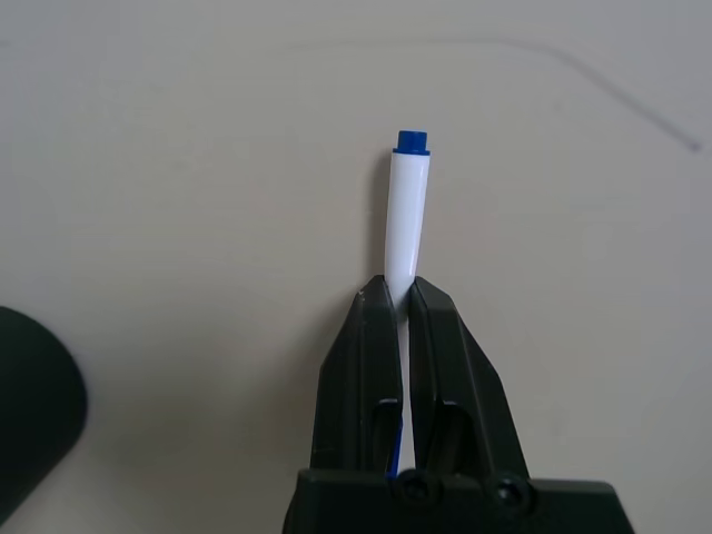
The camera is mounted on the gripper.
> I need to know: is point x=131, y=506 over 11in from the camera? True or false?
False.
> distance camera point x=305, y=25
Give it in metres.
About 0.128m.
